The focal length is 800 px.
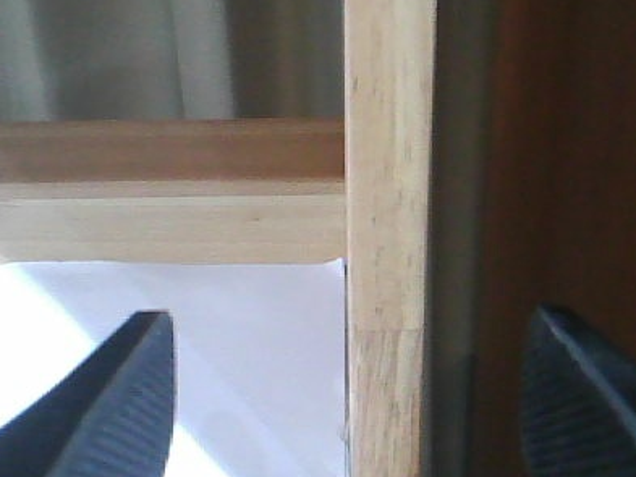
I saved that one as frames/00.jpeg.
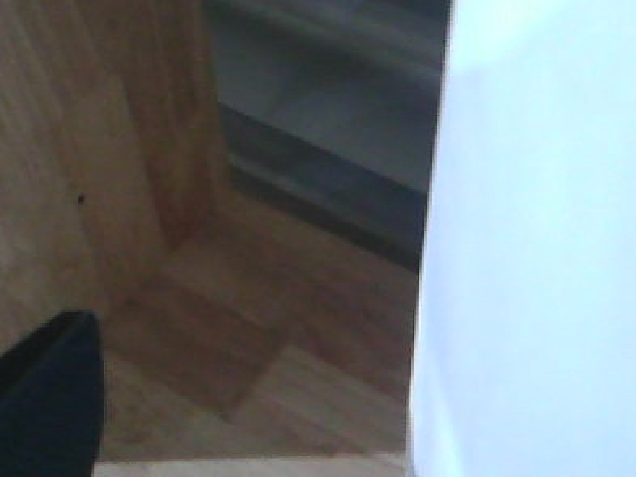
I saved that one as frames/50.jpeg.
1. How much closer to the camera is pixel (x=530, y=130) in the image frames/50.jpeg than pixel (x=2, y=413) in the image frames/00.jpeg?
25.2 centimeters
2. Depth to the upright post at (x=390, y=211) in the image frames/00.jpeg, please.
12.7 centimeters
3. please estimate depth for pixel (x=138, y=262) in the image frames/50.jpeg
55.1 centimeters
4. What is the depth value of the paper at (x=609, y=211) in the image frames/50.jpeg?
7.2 centimeters
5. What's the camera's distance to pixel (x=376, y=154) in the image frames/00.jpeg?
12.3 centimeters
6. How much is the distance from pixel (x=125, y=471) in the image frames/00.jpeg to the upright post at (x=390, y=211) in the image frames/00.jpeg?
5.4 centimeters
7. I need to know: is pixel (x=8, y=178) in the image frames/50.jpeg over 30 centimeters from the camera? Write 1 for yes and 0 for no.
1
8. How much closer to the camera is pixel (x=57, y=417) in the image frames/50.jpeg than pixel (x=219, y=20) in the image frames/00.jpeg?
43.8 centimeters
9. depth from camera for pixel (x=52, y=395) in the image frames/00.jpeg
9.2 centimeters
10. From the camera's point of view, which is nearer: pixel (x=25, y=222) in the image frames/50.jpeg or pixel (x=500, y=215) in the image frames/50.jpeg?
pixel (x=500, y=215) in the image frames/50.jpeg
